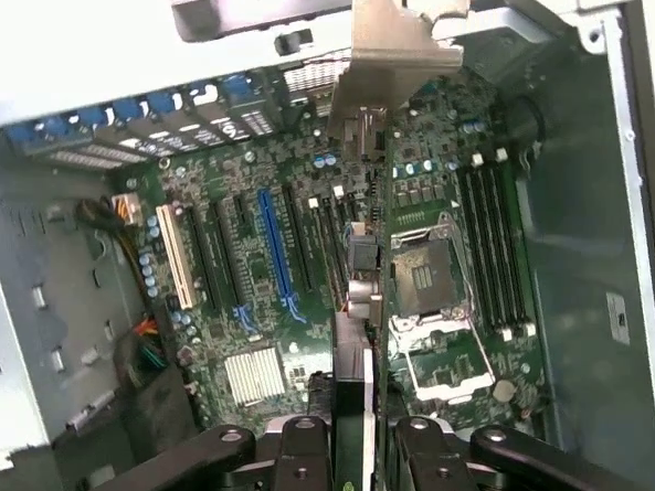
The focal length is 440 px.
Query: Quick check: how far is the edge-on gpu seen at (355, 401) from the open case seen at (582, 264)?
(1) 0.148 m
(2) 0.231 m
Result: (2) 0.231 m
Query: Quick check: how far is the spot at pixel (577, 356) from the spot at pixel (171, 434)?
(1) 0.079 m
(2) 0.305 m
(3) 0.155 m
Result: (2) 0.305 m
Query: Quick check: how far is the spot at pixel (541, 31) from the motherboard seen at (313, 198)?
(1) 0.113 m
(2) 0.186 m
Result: (2) 0.186 m
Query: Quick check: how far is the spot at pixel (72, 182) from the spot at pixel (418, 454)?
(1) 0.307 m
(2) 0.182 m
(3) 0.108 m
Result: (1) 0.307 m
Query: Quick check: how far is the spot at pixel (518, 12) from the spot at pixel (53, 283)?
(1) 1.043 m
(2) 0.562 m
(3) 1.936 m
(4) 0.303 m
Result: (4) 0.303 m
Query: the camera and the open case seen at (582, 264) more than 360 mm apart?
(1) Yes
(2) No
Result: (2) No
